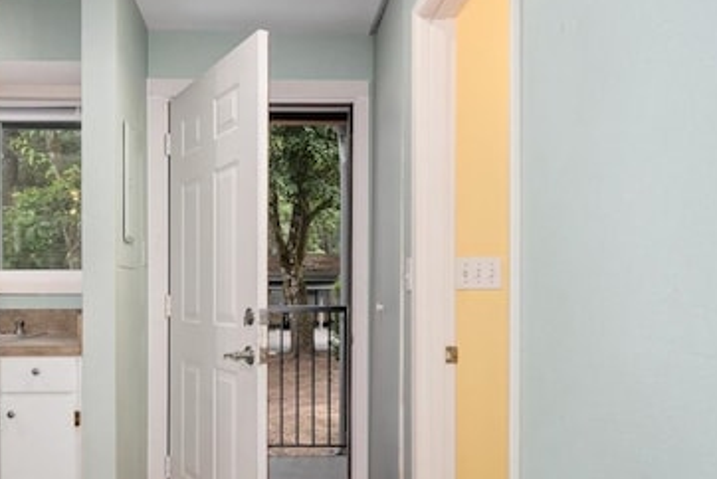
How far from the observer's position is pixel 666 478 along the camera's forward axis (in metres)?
0.92

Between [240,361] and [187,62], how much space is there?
1626mm

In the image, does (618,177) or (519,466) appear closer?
(618,177)

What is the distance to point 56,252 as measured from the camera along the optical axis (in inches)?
124

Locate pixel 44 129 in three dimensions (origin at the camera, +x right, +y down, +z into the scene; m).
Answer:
(-1.55, -0.54, 3.22)

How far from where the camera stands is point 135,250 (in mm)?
3033

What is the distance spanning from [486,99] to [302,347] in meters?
4.09

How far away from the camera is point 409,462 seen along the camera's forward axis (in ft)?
8.36

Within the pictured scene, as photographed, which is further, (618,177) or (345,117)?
(345,117)

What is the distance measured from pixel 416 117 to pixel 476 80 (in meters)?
0.36

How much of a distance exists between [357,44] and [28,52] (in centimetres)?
161

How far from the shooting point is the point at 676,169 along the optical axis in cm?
90

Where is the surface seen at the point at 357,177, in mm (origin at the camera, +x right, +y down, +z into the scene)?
(-15, -319, 3532)

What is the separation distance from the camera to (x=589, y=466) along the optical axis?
1.14m

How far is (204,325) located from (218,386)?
282mm

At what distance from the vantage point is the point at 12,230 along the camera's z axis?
3.12 metres

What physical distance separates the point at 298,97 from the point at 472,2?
118 cm

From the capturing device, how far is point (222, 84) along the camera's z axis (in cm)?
283

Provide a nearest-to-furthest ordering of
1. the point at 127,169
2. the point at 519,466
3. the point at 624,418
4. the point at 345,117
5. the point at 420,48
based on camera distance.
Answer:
the point at 624,418, the point at 519,466, the point at 420,48, the point at 127,169, the point at 345,117

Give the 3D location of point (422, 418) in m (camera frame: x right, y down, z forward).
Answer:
(0.21, 0.60, 2.36)

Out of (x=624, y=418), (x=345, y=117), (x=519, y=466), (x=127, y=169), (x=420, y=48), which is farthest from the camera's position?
(x=345, y=117)

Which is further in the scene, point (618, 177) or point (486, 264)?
point (486, 264)

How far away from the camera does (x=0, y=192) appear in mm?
3137
